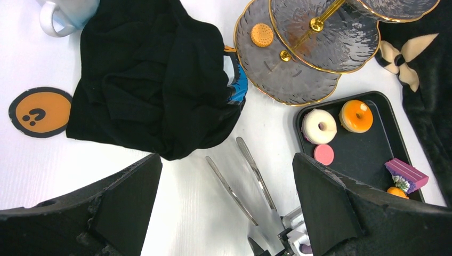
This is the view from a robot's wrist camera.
1. What direction, left or right, puts the gripper in line with the black cloth at (151, 106)?
A: right
B: left
B: left
2. Exercise: find the lateral displacement from the fingertips to the white mug.
A: left 238 mm
B: right 238 mm
A: left 238 mm
3. how far from the orange smiley coaster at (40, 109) are the gripper tips right now
A: 369 mm
B: 1690 mm
C: 790 mm
D: 3613 mm
A: 369 mm
4. Project the fingertip-to-black cloth at (151, 106) vector onto the approach axis: how long is it?
A: 171 mm
B: 252 mm
A: 171 mm
